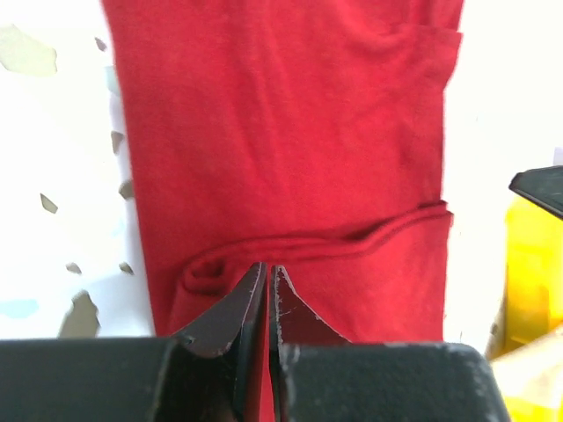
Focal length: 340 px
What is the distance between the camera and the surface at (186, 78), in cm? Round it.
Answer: 15
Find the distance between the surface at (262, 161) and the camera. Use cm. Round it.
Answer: 18
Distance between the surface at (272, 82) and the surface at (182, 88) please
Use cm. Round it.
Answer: 5
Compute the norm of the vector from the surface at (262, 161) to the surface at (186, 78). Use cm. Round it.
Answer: 5
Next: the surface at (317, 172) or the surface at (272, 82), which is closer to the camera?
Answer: surface at (272, 82)
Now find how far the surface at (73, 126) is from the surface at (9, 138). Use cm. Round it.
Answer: 2
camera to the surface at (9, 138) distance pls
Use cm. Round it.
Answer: 12
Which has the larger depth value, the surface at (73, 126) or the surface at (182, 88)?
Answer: surface at (182, 88)
